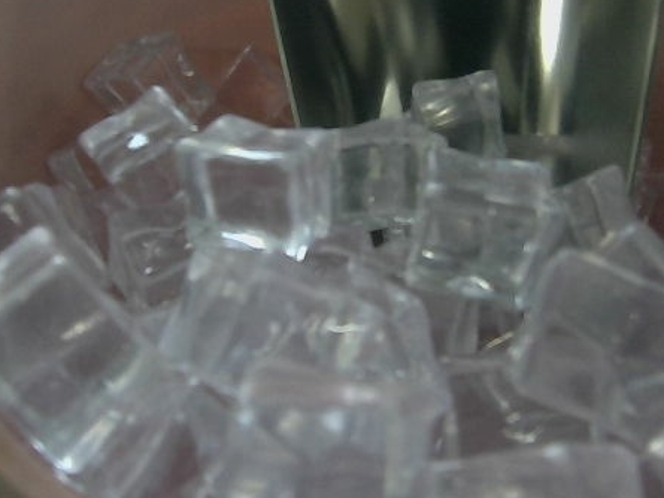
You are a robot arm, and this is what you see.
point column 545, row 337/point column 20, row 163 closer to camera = Point column 545, row 337.
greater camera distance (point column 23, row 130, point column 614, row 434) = Point column 23, row 130.
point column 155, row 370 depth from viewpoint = 4.0 inches.
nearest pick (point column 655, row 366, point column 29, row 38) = Point column 655, row 366.
